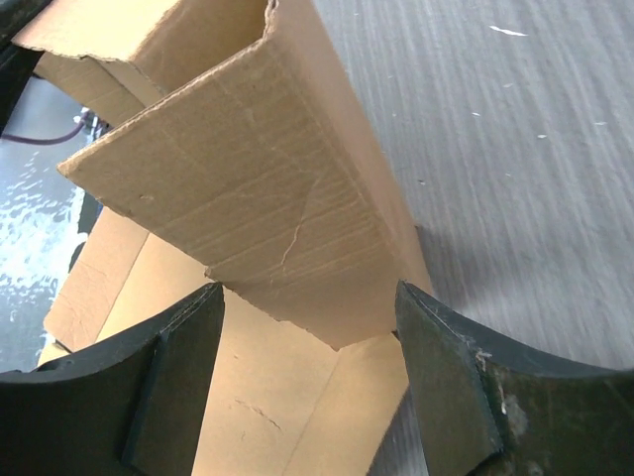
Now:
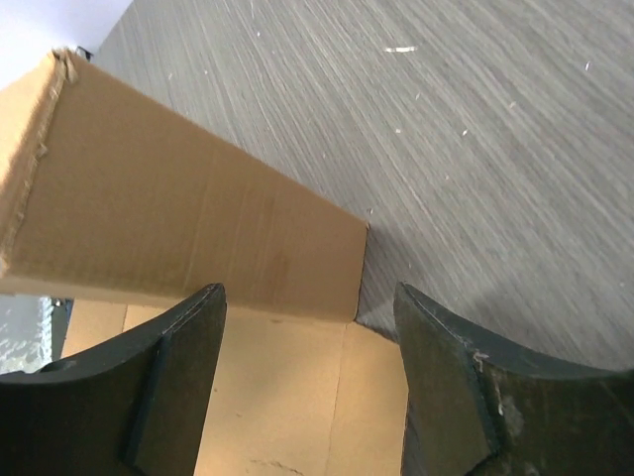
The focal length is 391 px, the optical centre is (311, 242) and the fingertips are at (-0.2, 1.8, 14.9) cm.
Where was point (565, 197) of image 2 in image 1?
[615, 228]
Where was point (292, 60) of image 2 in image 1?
[393, 8]
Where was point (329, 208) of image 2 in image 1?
[383, 170]
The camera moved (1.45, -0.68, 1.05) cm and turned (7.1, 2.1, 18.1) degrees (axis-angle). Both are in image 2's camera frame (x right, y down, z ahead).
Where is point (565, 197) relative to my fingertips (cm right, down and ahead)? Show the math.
Same point in image 1: (615, 228)
Lens distortion: small, but there's too little parallax to triangulate reliably
Depth: about 18.5 cm
Right of the camera: about 12.2 cm
Down from the camera: about -2.1 cm
Offset = (right, down, depth) - fingertips = (12.2, -2.1, 18.5) - (-0.2, 1.8, 14.9) = (12.4, -3.9, 3.6) cm
Is that point where the fingertips would close? no
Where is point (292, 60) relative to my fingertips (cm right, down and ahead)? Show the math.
Same point in image 1: (393, 8)
Lens distortion: small
Corrected for the turn = (393, 8) rotated by (-7.1, -2.1, -18.1) degrees = (310, 59)
Parallax in x = 310 - 292 = 18 px
Pixels from centre = 310 - 311 = -1 px
Depth = (focal length * move right - pixels from centre * move ahead) / parallax = (391 * 1.45 - (-1) * 1.05) / 18 = (566.95 - (-1.05)) / 18 = 568 / 18 = 31.6 cm
Right of the camera = (x - centre x) * depth / focal length = (292 - 311) * 31.6 / 391 = -1.5 cm
Down from the camera = (y - centre y) * depth / focal length = (60 - 242) * 31.6 / 391 = -14.7 cm
Offset = (right, down, depth) - fingertips = (-1.5, -14.7, 31.6) - (-0.2, 1.8, 14.9) = (-1.3, -16.5, 16.7) cm
Is that point where the fingertips would close? no
